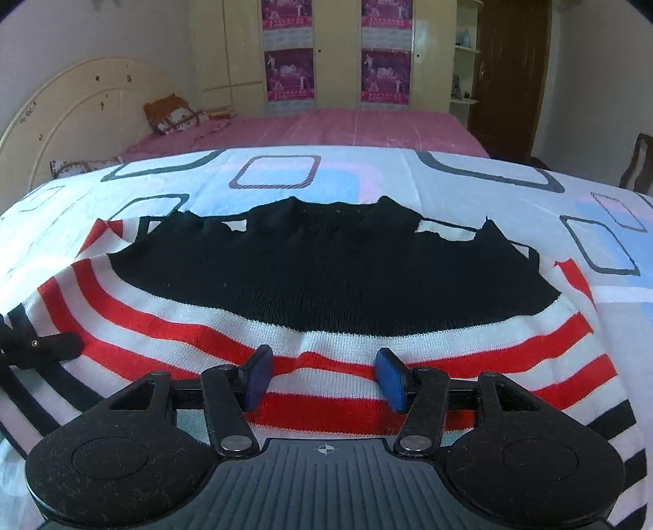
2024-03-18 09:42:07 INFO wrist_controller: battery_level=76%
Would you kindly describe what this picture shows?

A black gripper is positioned in front of a striped knitted garment in red, white and black, spread out on a patterned bed sheet in a bedroom.

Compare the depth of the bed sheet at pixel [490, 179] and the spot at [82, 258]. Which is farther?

the bed sheet at pixel [490, 179]

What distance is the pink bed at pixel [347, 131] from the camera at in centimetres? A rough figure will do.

roughly 125 cm

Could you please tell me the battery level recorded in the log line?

76%

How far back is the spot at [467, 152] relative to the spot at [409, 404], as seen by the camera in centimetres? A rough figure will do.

roughly 99 cm

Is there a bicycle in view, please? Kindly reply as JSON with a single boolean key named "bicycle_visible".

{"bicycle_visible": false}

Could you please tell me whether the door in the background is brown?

Yes, the door in the background is brown.

